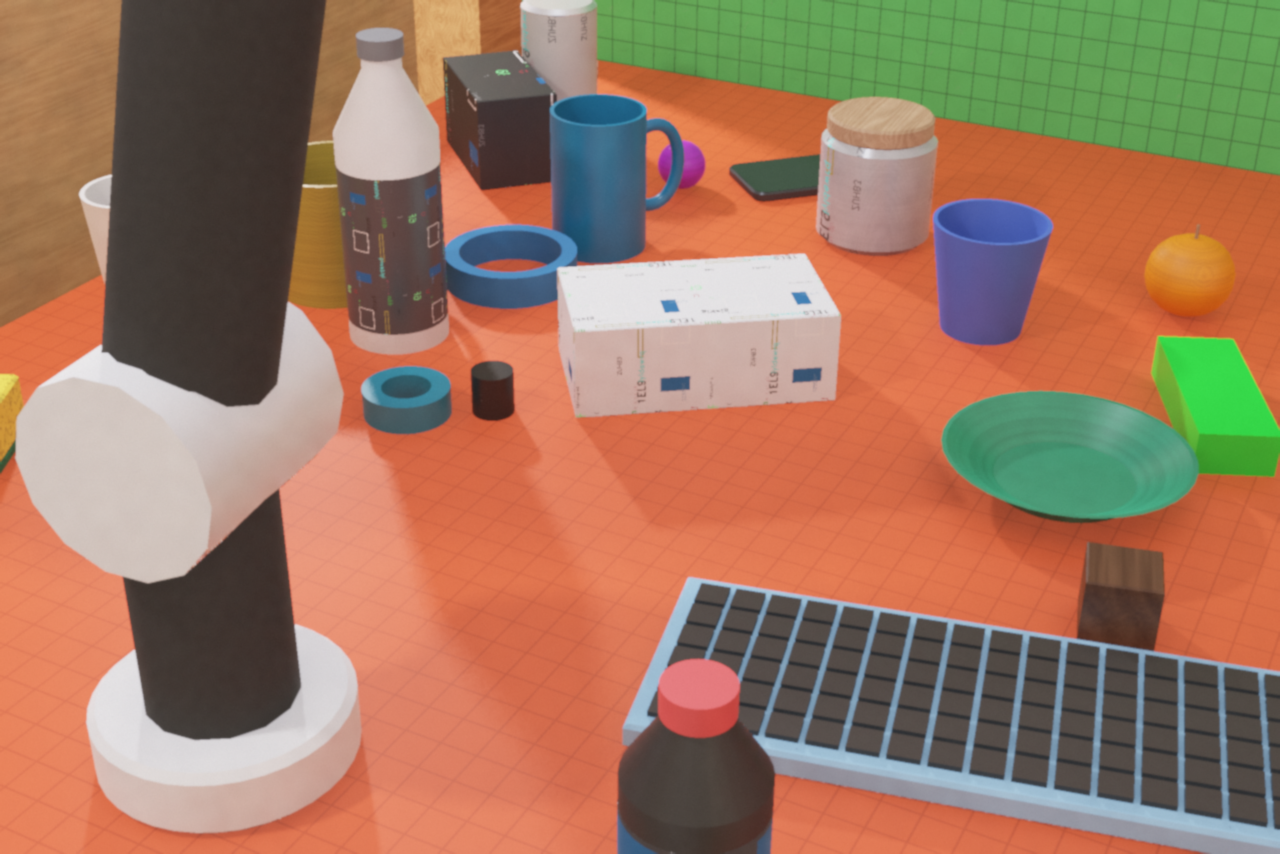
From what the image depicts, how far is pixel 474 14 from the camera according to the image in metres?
2.948

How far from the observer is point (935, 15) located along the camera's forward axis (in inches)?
61.35

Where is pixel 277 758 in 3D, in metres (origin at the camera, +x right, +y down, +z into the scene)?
(-0.160, 0.146, 0.761)

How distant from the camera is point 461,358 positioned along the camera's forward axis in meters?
1.171

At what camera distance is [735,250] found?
133.2 cm

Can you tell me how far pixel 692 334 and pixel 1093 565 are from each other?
12.11 inches

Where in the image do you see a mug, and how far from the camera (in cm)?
(606,174), 127.4 cm

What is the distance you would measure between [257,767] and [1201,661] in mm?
462

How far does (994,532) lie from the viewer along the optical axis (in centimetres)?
98.8

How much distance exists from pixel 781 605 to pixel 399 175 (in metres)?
0.407

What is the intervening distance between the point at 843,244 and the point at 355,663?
0.598 metres

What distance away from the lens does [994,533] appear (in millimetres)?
987

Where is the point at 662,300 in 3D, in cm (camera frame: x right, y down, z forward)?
(1.4, -8.1, 110.8)

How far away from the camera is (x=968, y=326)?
3.898 feet

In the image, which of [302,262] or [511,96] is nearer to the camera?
[302,262]

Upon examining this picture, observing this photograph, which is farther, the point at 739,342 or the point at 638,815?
the point at 739,342

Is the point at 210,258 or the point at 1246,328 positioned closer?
the point at 210,258

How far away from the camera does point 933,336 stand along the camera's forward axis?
1.206 meters
